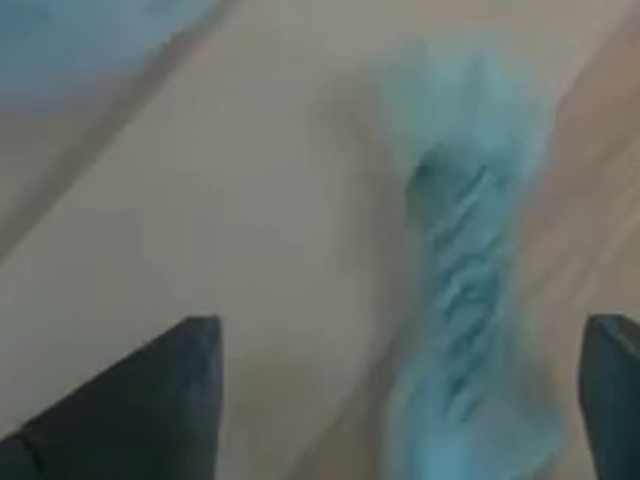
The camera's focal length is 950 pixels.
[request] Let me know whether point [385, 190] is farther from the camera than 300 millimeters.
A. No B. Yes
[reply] A
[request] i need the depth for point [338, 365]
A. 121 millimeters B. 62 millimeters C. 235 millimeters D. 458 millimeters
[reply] A
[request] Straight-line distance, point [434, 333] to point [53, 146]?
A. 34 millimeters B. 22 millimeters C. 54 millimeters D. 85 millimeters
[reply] C
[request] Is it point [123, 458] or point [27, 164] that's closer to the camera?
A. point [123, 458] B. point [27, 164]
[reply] A
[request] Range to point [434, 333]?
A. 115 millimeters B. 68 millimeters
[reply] A
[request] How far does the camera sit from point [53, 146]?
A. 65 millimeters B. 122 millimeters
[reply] B
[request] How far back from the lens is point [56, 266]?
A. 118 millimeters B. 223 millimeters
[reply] A
